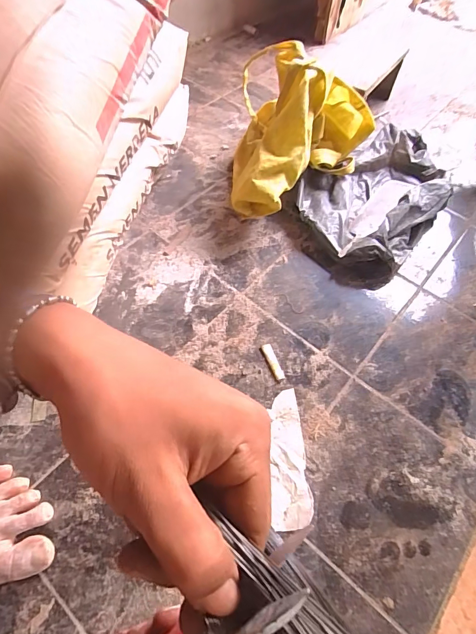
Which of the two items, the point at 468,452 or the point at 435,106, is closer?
the point at 468,452

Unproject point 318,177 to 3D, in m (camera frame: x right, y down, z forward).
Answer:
(0.148, -0.257, 0.700)

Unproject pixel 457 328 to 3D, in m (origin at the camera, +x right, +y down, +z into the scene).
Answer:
(0.326, 0.017, 0.564)

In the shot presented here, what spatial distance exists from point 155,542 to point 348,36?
137.7 cm

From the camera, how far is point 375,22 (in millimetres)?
1199

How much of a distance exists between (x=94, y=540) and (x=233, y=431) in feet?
1.135

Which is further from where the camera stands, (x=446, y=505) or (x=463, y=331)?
(x=463, y=331)

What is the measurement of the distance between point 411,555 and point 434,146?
777mm

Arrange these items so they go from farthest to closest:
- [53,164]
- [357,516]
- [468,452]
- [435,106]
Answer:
[435,106]
[468,452]
[357,516]
[53,164]

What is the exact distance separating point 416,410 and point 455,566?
0.556ft

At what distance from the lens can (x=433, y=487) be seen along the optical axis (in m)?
0.441

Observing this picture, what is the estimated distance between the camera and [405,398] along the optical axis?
500mm

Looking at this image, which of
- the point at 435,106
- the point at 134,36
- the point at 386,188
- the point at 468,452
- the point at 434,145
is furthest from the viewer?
the point at 435,106

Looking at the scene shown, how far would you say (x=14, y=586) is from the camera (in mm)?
380

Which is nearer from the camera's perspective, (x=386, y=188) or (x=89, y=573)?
(x=89, y=573)

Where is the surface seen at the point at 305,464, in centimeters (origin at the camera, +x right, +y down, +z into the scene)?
(8.0, 17.5, 45.1)

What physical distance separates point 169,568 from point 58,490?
0.362 metres

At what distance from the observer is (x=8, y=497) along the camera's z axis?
0.408 metres

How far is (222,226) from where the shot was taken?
2.188 feet

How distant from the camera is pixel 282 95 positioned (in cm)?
60.0

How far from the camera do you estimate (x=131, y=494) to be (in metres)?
0.137

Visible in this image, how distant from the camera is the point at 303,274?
0.613 meters

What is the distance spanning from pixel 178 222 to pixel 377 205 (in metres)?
0.361
